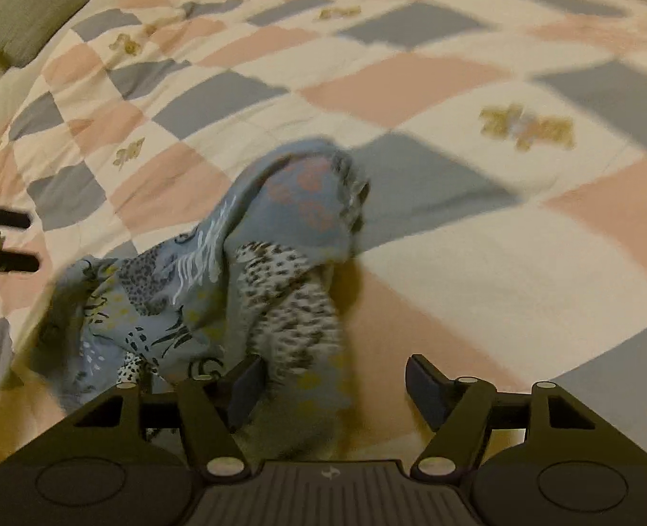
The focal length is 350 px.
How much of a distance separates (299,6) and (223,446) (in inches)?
25.42

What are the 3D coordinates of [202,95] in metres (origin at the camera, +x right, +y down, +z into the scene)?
(-0.161, -0.224, 0.420)

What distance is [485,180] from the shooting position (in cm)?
24.0

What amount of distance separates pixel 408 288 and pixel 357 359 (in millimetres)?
54

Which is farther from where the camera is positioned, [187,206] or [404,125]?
[187,206]

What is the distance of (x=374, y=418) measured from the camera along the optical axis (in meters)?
0.181

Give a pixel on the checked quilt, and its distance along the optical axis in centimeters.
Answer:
(455, 264), 21.5 centimeters

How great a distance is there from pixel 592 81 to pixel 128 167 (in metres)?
0.544

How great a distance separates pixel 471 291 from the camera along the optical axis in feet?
0.663

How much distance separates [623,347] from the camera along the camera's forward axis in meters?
0.152

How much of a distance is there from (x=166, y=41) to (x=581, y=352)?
2.650 feet

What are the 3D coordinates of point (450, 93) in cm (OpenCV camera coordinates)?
(11.4, -15.6, 28.5)

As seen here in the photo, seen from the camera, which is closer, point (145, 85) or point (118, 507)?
point (118, 507)

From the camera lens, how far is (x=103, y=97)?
52.3 centimetres

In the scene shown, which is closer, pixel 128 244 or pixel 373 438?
pixel 373 438

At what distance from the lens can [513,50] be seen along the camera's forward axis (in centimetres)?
28.9

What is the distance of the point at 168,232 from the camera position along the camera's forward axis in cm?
32.4

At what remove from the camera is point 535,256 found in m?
0.200

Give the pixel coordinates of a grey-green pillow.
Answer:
[21, 11]

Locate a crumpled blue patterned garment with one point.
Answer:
(240,283)
